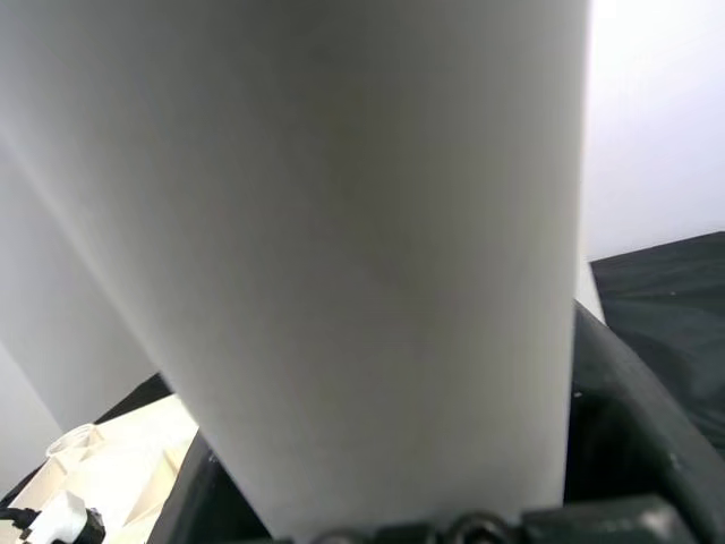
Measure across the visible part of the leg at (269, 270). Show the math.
Real span ~ 6.1 cm
Endpoints: (91, 270), (573, 270)
Span in pixels = 573 - 91 = 482 px
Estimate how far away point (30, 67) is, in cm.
4.4
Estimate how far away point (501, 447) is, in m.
0.063
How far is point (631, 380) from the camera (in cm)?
6.6
